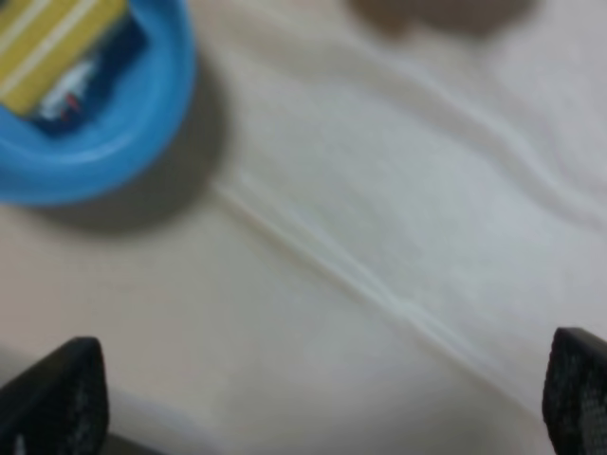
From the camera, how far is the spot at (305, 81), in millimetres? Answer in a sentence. In camera coordinates, the spot at (305, 81) has a depth of 282 millimetres.
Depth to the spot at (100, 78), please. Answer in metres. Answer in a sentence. Measured from the camera, the spot at (100, 78) is 0.258 metres away.
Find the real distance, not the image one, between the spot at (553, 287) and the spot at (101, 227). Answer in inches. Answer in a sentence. Taking depth into account, the spot at (553, 287) and the spot at (101, 227) are 9.7 inches apart.
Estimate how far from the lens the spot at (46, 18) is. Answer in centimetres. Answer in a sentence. The spot at (46, 18) sits 21.8 centimetres from the camera.
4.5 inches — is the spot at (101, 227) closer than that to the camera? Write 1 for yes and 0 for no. 0
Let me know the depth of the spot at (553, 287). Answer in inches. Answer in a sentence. The depth of the spot at (553, 287) is 13.0 inches.
